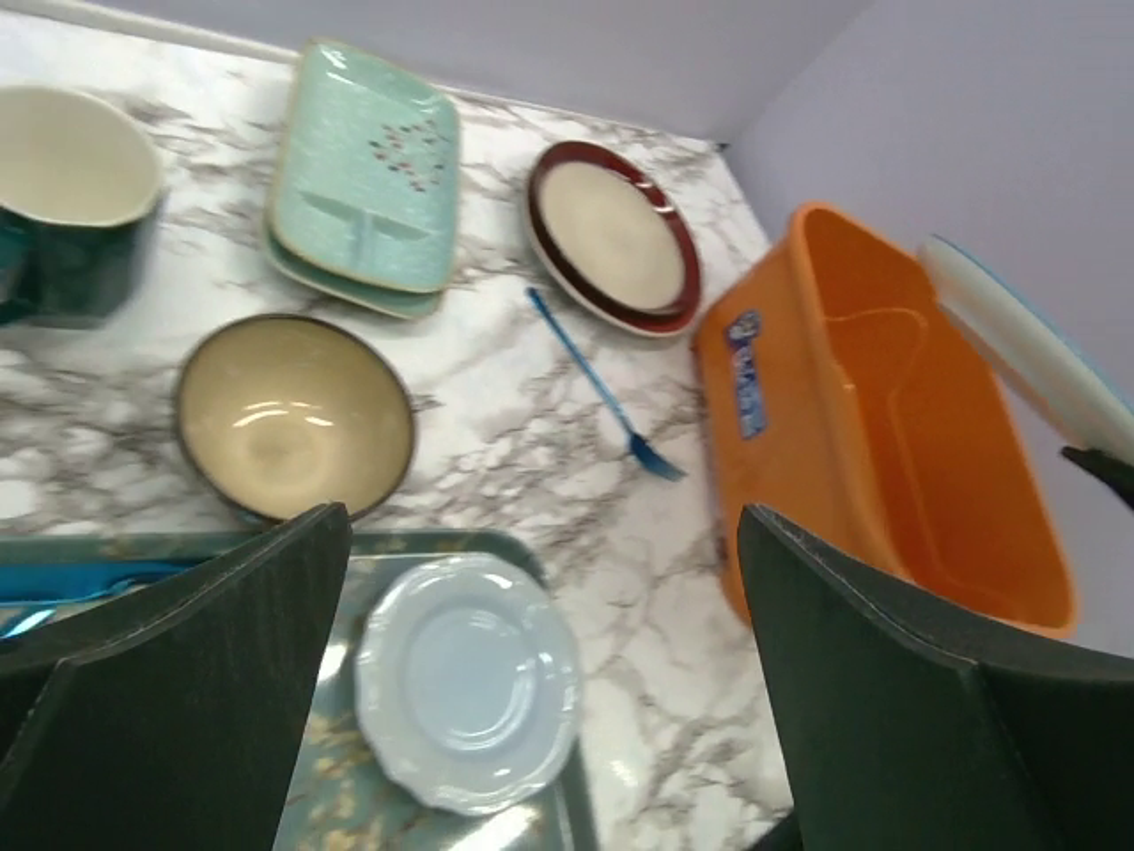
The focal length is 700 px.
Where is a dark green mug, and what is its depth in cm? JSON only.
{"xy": [80, 167], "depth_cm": 32.6}
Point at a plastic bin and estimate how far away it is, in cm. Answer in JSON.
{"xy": [805, 371], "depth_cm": 53.7}
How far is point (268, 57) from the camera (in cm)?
57.3
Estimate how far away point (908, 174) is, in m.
0.809
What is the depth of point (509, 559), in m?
0.473
